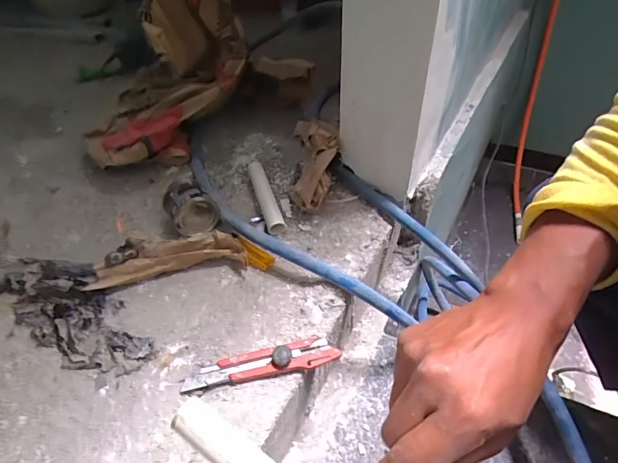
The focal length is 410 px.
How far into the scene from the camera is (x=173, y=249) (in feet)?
1.746

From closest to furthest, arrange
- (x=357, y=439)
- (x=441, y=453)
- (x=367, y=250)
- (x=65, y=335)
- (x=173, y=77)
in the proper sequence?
1. (x=441, y=453)
2. (x=65, y=335)
3. (x=357, y=439)
4. (x=367, y=250)
5. (x=173, y=77)

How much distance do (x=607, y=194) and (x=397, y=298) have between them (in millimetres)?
437

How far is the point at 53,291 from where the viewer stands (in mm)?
511

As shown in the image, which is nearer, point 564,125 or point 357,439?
point 357,439

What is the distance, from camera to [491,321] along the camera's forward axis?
10.74 inches

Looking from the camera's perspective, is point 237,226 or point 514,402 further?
point 237,226

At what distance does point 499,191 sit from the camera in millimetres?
1582

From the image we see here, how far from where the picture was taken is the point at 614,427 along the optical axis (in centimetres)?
53.7

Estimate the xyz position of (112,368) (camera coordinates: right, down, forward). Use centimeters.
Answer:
(-21.4, 14.9, 44.6)

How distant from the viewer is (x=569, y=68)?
1.527m

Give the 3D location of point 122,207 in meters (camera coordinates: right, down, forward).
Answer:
(-0.298, -0.038, 0.657)

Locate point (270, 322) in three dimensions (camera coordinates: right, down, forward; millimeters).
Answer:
(-46, 110, 497)

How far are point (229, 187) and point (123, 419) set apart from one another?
15.30 inches

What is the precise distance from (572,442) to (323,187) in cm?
42.2

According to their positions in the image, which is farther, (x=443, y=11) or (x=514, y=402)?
(x=443, y=11)

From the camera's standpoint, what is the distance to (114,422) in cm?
39.5

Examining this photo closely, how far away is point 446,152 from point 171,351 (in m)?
0.559

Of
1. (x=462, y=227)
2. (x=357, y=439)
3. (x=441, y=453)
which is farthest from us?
(x=462, y=227)

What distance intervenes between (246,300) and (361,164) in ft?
0.966

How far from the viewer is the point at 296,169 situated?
2.319 ft

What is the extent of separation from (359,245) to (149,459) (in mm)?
359

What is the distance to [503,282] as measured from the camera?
29.4 centimetres
